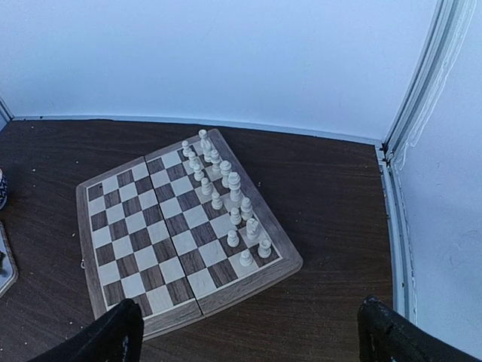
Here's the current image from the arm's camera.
Is the gripper going to be short of the board @ (x=156, y=249) even after moving 50cm in the direction it points? Format: JSON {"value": false}
Where does the board @ (x=156, y=249) sit laterally compared with the fingertips? Answer in centimetres. Format: JSON Positive means right. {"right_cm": -12.3}
